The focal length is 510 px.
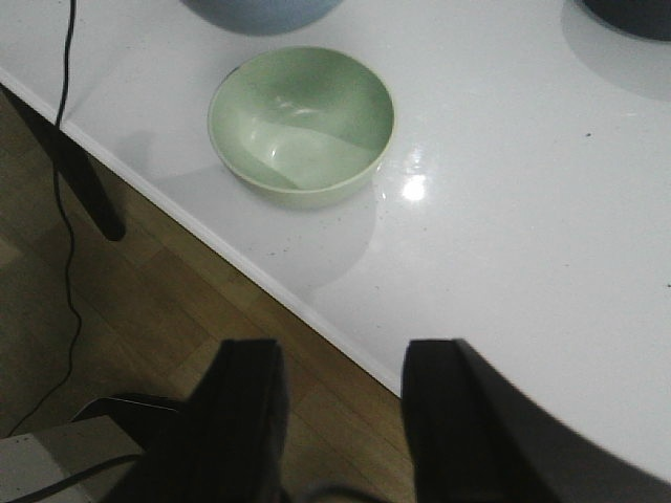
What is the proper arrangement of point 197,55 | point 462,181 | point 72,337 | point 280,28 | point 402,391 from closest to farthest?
point 402,391 → point 280,28 → point 462,181 → point 197,55 → point 72,337

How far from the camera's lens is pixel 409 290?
37.0cm

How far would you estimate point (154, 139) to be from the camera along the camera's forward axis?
0.432 m

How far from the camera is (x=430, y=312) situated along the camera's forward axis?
0.363m

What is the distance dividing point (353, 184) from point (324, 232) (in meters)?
0.054

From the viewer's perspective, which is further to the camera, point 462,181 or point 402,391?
point 462,181

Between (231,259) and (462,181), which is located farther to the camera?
(462,181)

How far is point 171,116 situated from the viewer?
0.443 m

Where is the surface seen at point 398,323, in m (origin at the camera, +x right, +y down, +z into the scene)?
(0.047, 0.059, 0.360)

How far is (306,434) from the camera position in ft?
3.405

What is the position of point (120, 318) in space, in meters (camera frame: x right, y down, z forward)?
(-0.470, 0.174, 1.150)

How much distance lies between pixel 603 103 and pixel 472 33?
0.134 metres

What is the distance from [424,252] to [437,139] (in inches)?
4.17

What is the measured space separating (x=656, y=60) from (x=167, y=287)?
101.4 cm

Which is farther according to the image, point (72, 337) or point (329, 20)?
point (72, 337)

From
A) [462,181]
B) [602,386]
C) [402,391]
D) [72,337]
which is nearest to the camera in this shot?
[402,391]

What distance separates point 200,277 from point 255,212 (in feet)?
2.749

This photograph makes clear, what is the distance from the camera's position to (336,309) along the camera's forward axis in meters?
0.364

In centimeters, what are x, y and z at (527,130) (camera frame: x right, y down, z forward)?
(16.5, -9.2, 43.7)

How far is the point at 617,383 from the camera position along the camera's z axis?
1.121 feet

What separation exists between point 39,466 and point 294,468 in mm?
501

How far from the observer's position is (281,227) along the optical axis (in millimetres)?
393

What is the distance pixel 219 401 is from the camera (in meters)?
0.087
